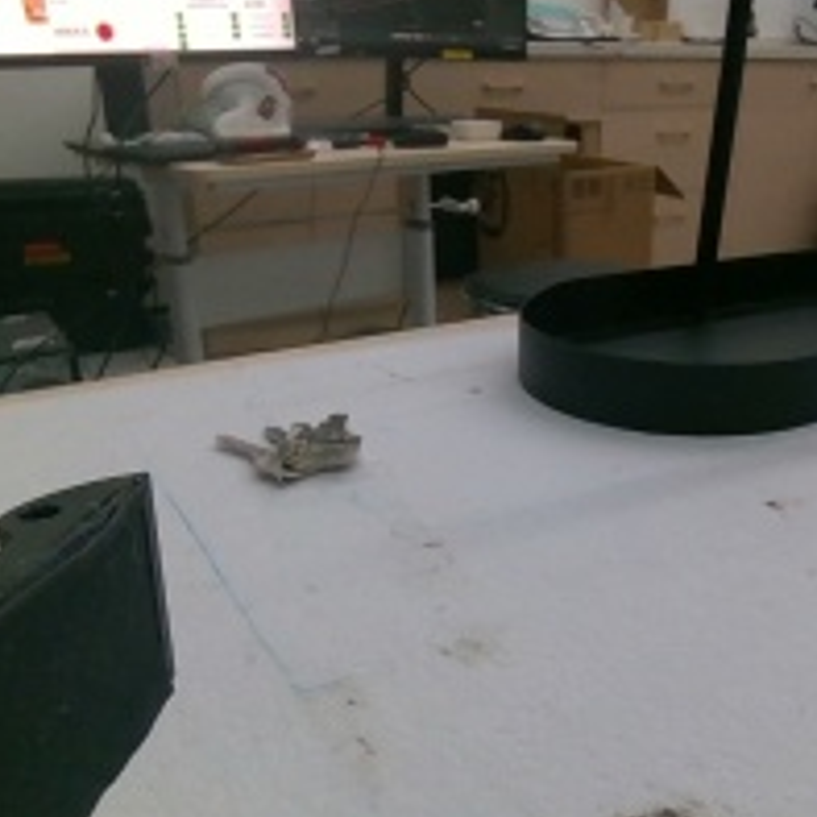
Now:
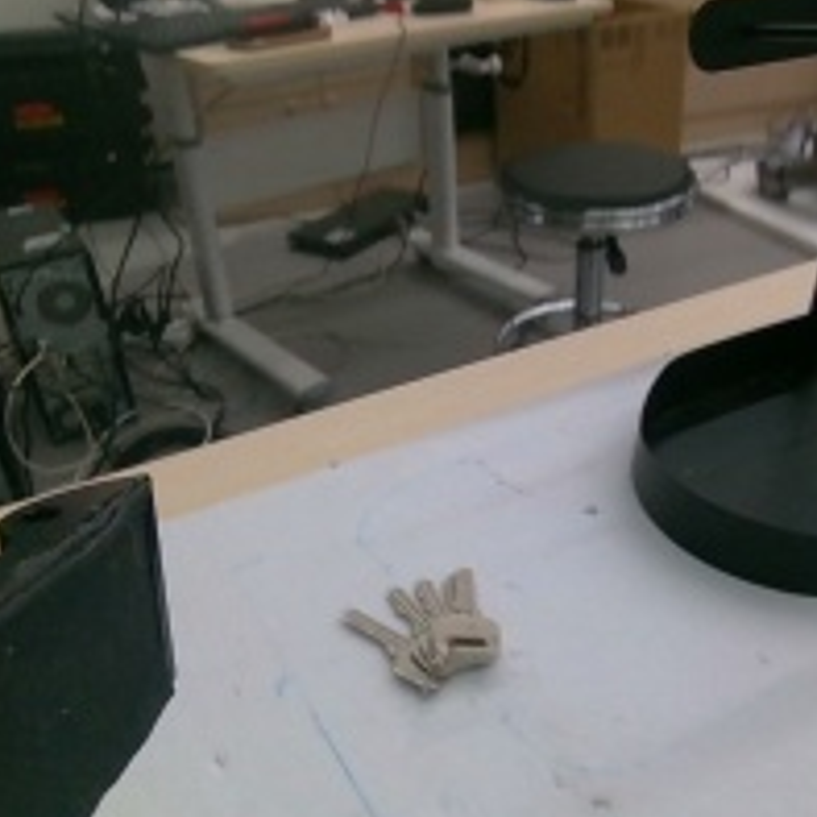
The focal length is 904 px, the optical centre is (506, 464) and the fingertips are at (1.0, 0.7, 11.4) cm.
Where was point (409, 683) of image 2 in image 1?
[267, 476]
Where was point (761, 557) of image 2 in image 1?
[626, 399]
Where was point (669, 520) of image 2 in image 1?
[543, 385]
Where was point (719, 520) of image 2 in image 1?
[587, 365]
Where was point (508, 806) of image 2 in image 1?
[340, 547]
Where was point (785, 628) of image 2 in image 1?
[643, 451]
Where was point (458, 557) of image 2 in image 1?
[338, 412]
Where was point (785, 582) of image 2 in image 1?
[650, 424]
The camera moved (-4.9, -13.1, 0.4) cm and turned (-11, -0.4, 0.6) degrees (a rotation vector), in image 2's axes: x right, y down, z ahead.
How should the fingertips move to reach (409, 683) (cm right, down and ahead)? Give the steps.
Same point in image 1: (267, 476)
Lens distortion: small
Corrected for the turn = (267, 476) rotated by (11, 0.4, -0.6) degrees = (269, 303)
Parallax in y = 303 − 683 = -380 px
Pixels from centre = 303 − 464 = -161 px
Depth = (focal length × move down − pixels from centre × move ahead) ÷ parallax = (904 × (-13.1) − (-161) × 0.4) ÷ (-380) = (-11842.4 − (-64.4)) ÷ (-380) = -11778 ÷ (-380) = 31.0 cm
Right of the camera = (x − centre x) × depth ÷ focal length = (409 − 506) × 31.0 ÷ 904 = -3.3 cm
Down from the camera = (y − centre y) × depth ÷ focal length = (683 − 464) × 31.0 ÷ 904 = 7.5 cm
Offset = (right, down, depth) − fingertips = (-3.3, 7.5, 31.0) − (1.0, 0.7, 11.4) = (-4.3, 6.8, 19.6) cm
If I closed now, would that point be between the fingertips? no
